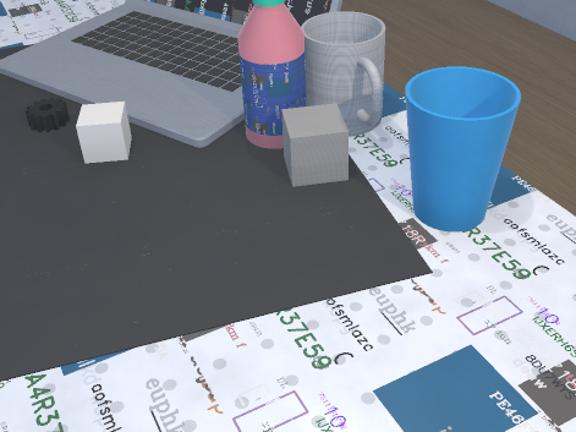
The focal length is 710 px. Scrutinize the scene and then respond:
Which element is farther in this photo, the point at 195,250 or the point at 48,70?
the point at 48,70

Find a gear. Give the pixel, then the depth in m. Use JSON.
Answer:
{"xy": [47, 115], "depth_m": 0.727}

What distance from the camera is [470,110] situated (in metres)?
0.58

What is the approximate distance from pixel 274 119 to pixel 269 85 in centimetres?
3.7

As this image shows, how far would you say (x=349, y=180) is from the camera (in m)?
0.65

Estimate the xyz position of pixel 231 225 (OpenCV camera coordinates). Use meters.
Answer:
(-0.047, 0.008, 0.601)

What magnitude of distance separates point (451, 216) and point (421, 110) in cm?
9.9

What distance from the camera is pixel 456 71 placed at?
57.1 cm

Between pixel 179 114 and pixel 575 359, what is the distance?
440 millimetres

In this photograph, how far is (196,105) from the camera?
0.74m

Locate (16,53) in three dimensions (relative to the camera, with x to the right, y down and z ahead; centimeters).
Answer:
(-33.6, -20.1, 86.6)

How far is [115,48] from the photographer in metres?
0.86

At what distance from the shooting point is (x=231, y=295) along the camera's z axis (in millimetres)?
536

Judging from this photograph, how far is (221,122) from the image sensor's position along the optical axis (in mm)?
712

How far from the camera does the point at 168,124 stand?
2.344 ft

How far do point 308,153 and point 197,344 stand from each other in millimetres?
205

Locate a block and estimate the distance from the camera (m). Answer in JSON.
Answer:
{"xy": [104, 132], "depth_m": 0.667}

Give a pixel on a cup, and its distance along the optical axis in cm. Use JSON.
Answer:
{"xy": [457, 145], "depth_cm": 52.2}
